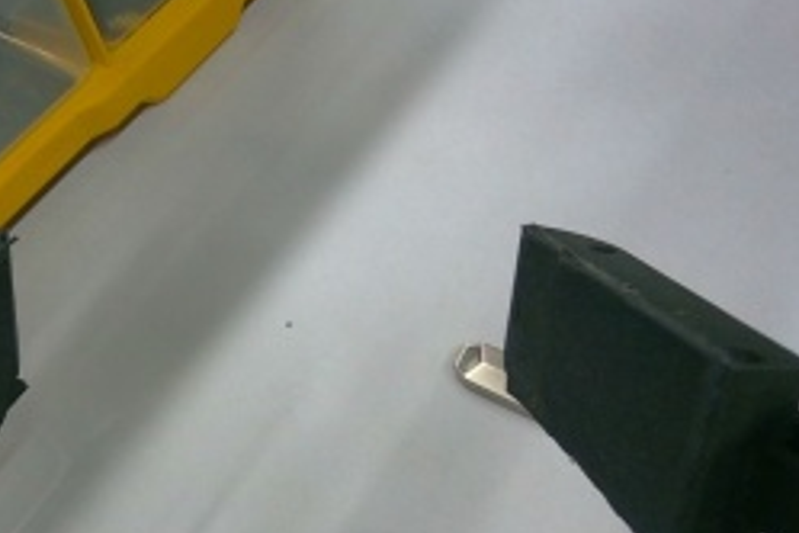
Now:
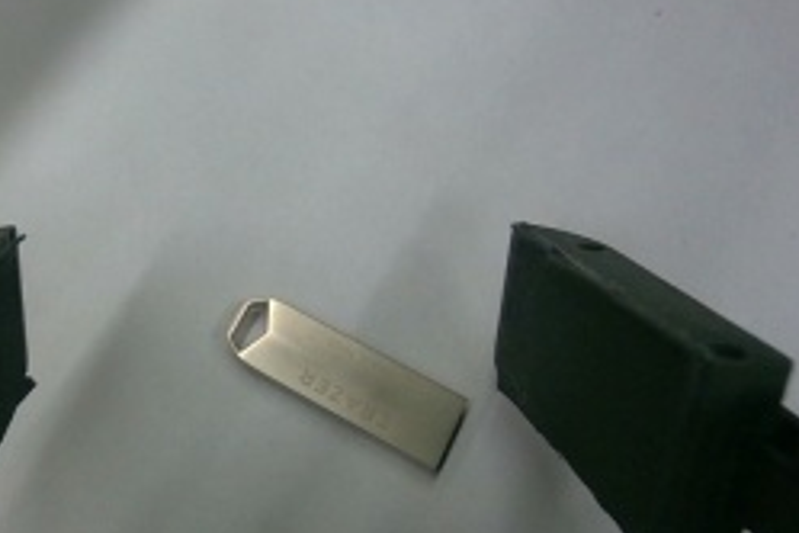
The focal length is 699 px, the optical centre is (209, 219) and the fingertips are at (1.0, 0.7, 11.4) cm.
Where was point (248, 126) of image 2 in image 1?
[453, 244]
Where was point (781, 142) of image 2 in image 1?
out of view
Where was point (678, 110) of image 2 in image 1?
[749, 230]
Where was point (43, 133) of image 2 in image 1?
[314, 250]
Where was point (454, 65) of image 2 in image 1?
[588, 205]
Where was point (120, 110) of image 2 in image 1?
[365, 236]
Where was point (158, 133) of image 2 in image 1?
[392, 248]
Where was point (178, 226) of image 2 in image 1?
[412, 303]
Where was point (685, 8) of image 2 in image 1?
[745, 167]
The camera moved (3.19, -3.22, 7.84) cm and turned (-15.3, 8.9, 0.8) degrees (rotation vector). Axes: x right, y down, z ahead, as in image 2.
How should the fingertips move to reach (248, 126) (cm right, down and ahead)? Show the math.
In image 1: (453, 244)
Lens distortion: small
Without the rotation = (453, 244) rotated by (15.3, -8.9, -0.8) degrees = (340, 54)
Disparity in x = 340 - 248 = 92 px
Pixels from centre = 340 - 209 = 131 px
Depth = (focal length * move right - pixels from centre * move ahead) / disparity = (699 * 3.19 - 131 * 7.84) / 92 = (2229.81 - 1027.04) / 92 = 1202.77 / 92 = 13.1 cm
Right of the camera = (x - centre x) * depth / focal length = (248 - 209) * 13.1 / 699 = 0.7 cm
Down from the camera = (y - centre y) * depth / focal length = (126 - 219) * 13.1 / 699 = -1.7 cm
From the fingertips = (right, down, depth) - fingertips = (0.7, -1.7, 13.1) - (1.0, 0.7, 11.4) = (-0.3, -2.4, 1.7) cm
Would closing now pinch that exact spot? no
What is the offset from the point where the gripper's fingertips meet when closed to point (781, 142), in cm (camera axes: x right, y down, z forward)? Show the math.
In image 1: out of view, so can't triangulate
Depth ~ 12.1 cm
Right of the camera = (x - centre x) * depth / focal length = (781 - 209) * 12.1 / 699 = 9.9 cm
Down from the camera = (y - centre y) * depth / focal length = (142 - 219) * 12.1 / 699 = -1.3 cm
From the fingertips = (right, down, depth) - fingertips = (9.9, -1.3, 12.1) - (1.0, 0.7, 11.4) = (8.9, -2.0, 0.7) cm
Would closing now pinch that exact spot? no
